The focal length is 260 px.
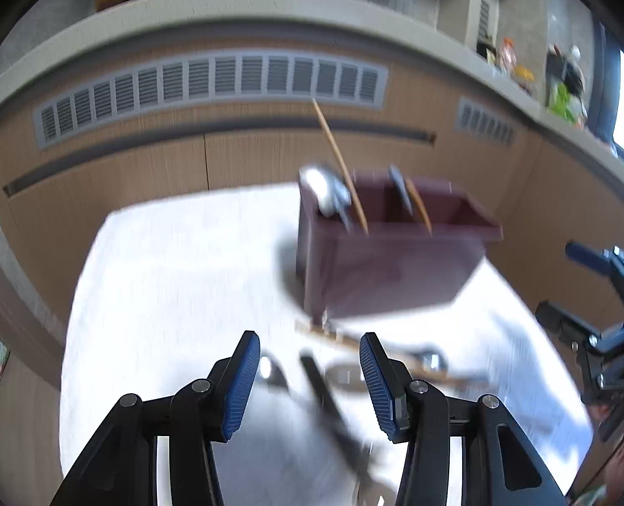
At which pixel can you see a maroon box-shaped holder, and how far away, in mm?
[394, 259], 178 mm

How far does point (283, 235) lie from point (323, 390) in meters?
0.195

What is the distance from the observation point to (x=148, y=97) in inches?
9.98

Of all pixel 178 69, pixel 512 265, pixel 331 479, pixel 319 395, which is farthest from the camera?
pixel 512 265

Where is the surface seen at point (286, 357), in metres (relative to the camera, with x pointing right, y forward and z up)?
(-0.021, 0.194, -0.085)

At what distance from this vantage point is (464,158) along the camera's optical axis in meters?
0.509

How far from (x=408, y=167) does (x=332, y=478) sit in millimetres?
524

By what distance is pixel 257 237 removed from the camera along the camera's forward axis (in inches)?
12.06

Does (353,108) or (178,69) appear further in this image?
(353,108)

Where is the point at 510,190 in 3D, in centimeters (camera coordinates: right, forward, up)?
(65.2, 63.2, 21.7)

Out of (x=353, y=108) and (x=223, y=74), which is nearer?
(x=223, y=74)

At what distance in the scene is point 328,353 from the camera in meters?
0.201

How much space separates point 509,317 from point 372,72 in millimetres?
417

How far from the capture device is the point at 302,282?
258 mm

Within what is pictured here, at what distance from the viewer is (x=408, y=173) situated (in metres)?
0.493

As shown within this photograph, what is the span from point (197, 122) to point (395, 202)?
29.5 centimetres

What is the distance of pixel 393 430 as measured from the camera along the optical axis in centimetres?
6.0

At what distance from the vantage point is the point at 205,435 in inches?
2.03
